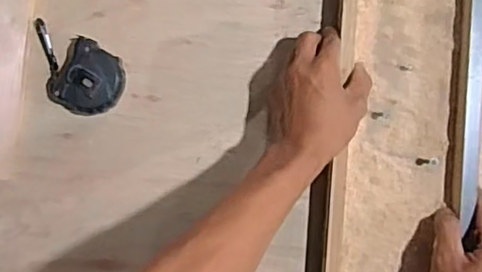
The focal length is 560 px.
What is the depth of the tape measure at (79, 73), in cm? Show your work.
Edge pixels: (36, 19), (114, 107)
Physical size ≈ 12.7 cm
Size in pixels = sqrt((114 - 36)^2 + (107 - 19)^2) = 118 px
Distance = focal length * physical size / size in pixels = 560 * 12.7 / 118 = 60.3 cm
